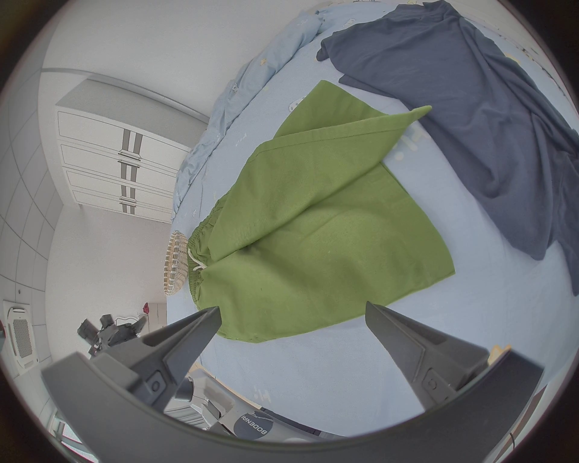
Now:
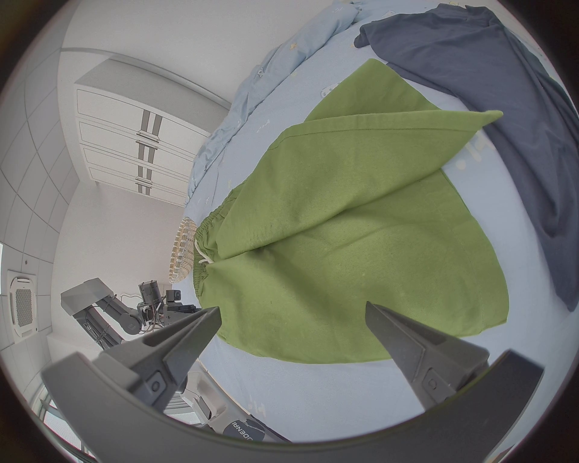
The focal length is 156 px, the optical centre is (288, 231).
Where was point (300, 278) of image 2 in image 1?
[282, 264]
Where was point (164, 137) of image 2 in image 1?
[145, 154]
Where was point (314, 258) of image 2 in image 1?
[291, 246]
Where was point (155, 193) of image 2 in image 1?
[139, 212]
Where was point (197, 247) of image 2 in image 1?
[191, 255]
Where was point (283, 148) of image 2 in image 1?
[258, 161]
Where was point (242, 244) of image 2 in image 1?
[232, 245]
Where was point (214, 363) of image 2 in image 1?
[217, 362]
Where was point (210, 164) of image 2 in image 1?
[193, 178]
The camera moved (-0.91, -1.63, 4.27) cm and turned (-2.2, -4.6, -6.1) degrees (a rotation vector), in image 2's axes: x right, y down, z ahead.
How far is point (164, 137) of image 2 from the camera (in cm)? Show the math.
Match in image 1: (145, 154)
Lens distortion: too large to triangulate
Depth by eye ≈ 104.0 cm
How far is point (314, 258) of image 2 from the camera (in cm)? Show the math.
Match in image 1: (291, 246)
Lens distortion: small
Without the rotation = (291, 246) rotated by (2.2, 4.6, 6.1) degrees = (302, 241)
Shift in y = 241 − 258 = -17 px
Pixels from centre = 241 − 231 = 10 px
Depth = (focal length × move down − pixels from centre × move ahead) / shift = (156 × (-1.63) − 10 × 4.27) / (-17) = (-254.28 − 42.7) / (-17) = -296.98 / (-17) = 17.5 cm
